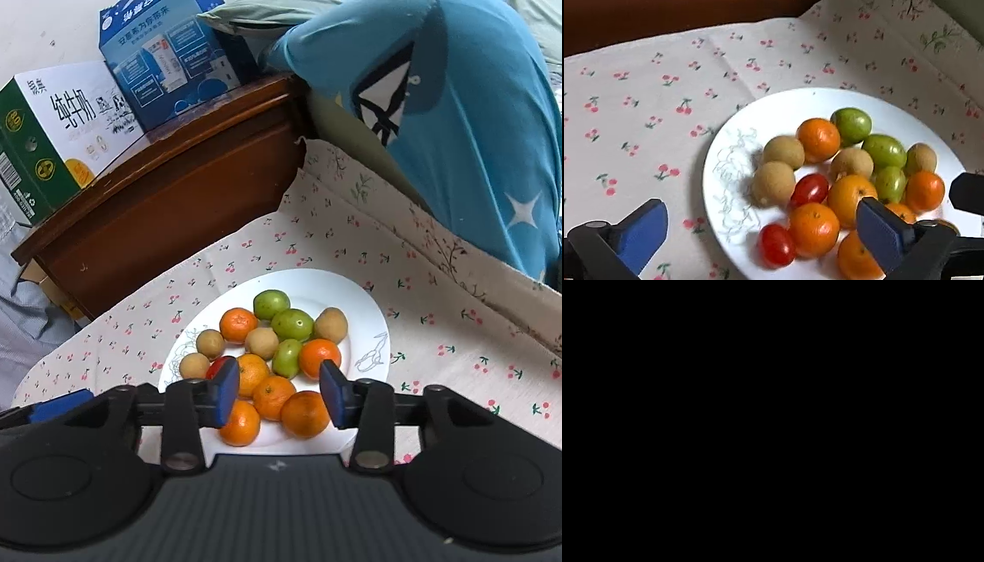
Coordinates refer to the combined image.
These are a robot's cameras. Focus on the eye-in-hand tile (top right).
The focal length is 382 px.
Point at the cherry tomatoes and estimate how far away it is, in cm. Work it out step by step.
Location: (776, 245)
Opposite edges: (759, 249), (793, 242)
Apparent span = √((793 - 759)² + (249 - 242)²) = 35 px
Physical span ≈ 1.9 cm
Distance from the camera = focal length × physical span / apparent span = 382 × 1.9 / 35 = 20.7 cm
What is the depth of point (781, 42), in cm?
40.1
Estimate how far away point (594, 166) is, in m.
0.252
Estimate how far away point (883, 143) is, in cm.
27.1
